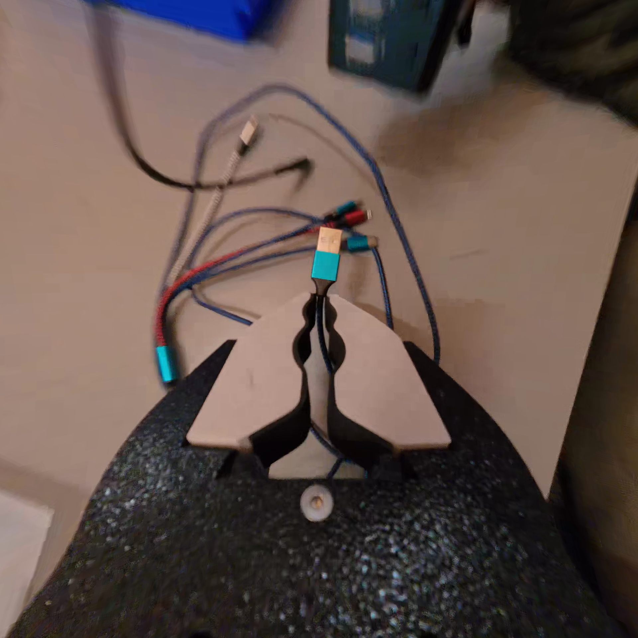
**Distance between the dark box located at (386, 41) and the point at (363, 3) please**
1.5 cm

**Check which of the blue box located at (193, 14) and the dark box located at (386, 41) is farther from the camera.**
the blue box

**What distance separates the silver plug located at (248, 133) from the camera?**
21.3 cm

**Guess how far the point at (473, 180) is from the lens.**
19.6 cm

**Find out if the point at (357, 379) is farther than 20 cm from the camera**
no

